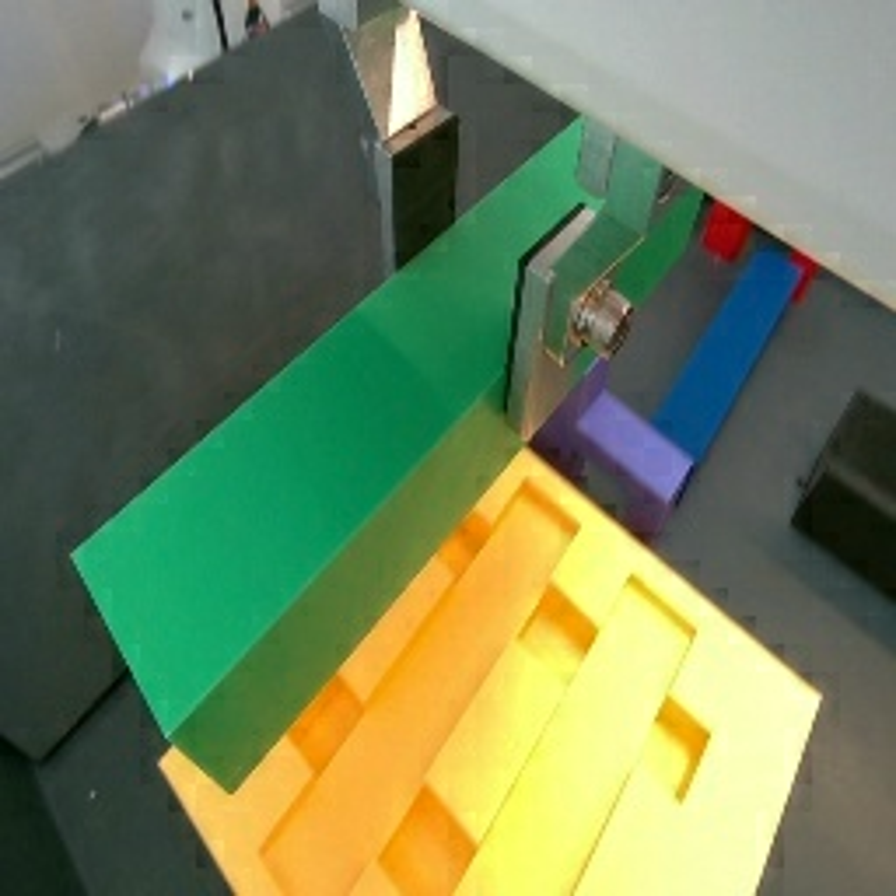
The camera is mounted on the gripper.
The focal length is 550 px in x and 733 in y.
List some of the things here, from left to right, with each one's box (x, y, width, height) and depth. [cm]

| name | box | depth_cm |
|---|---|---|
| black block | [0, 10, 382, 750] | 33.9 |
| yellow slotted board | [161, 452, 658, 444] | 26.9 |
| purple block | [574, 392, 119, 144] | 32.6 |
| blue block | [651, 252, 147, 210] | 38.2 |
| red block | [704, 200, 48, 62] | 49.7 |
| red block | [788, 248, 31, 56] | 47.7 |
| black block | [791, 392, 105, 203] | 33.9 |

